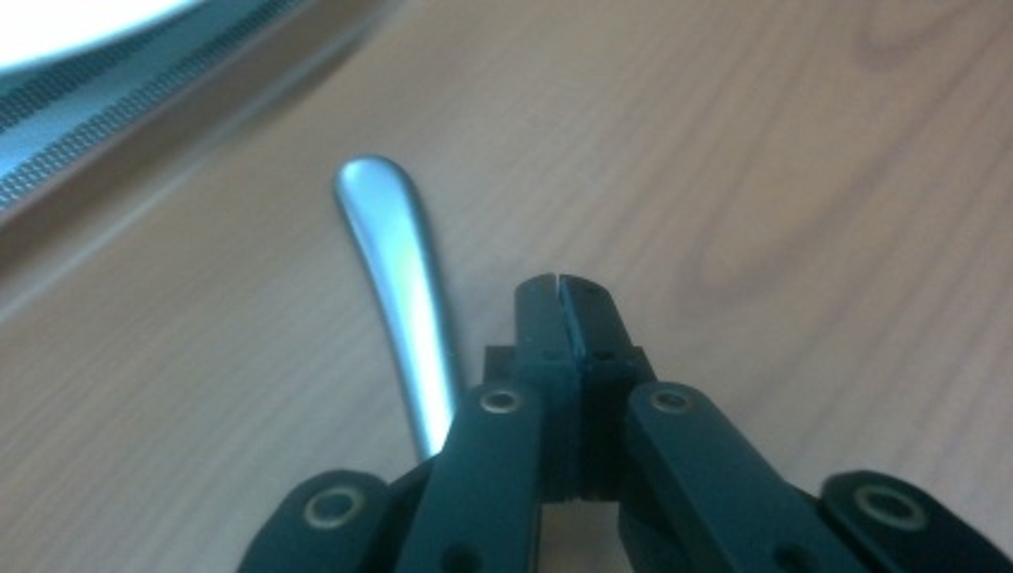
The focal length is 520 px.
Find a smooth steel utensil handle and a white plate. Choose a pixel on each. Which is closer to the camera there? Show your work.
Smooth steel utensil handle: pixel (373, 189), depth ≈ 12.5 cm
White plate: pixel (51, 29), depth ≈ 10.1 cm
Depths: 10.1 < 12.5
Closer to the camera: white plate
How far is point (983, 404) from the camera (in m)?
0.117
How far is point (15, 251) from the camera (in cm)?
11.0
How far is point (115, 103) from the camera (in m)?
0.135
